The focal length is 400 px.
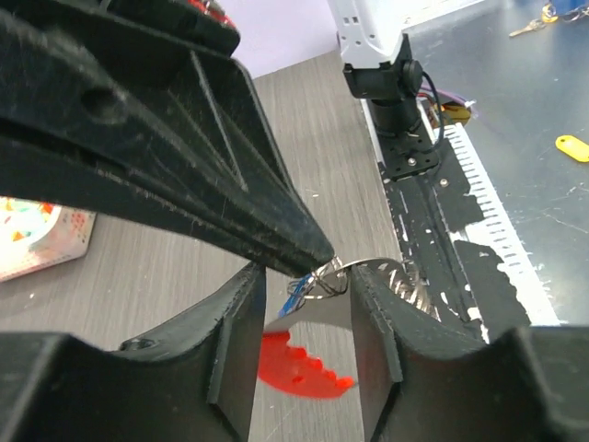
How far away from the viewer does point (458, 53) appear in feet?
2.10

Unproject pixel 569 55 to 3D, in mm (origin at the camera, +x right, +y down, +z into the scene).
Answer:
(398, -239, 553)

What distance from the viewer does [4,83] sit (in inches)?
3.18

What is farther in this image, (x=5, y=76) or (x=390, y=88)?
(x=390, y=88)

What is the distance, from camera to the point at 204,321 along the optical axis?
0.293 feet

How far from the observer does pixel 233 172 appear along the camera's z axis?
12.2 centimetres

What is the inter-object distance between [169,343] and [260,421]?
1.301 feet

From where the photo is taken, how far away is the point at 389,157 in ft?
1.82

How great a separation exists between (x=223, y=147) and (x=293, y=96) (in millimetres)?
645

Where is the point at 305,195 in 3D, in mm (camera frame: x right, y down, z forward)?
(16, -37, 582)

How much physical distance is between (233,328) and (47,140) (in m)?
0.06

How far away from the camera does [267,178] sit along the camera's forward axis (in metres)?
0.14

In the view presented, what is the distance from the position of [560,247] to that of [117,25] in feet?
1.50

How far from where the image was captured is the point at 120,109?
0.09 meters

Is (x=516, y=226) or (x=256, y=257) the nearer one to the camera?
(x=256, y=257)

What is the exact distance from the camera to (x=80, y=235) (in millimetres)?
664

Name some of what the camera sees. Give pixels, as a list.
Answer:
- keyring [328,276]

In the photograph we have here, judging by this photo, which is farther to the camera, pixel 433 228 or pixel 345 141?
pixel 345 141
